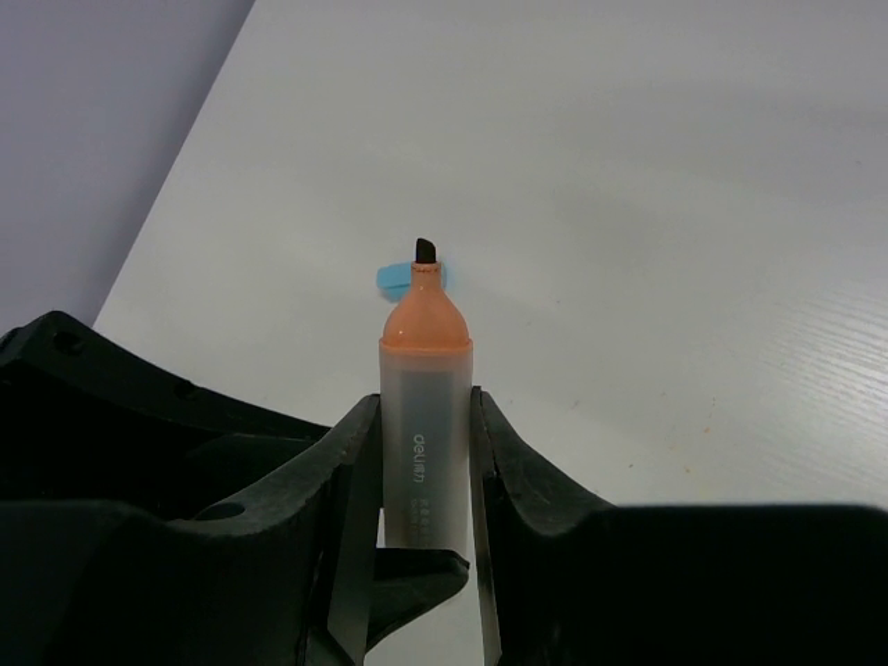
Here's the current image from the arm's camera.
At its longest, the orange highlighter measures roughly 3.1 inches.
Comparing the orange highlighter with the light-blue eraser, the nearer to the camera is the orange highlighter.
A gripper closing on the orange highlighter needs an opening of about 0.9 inches.
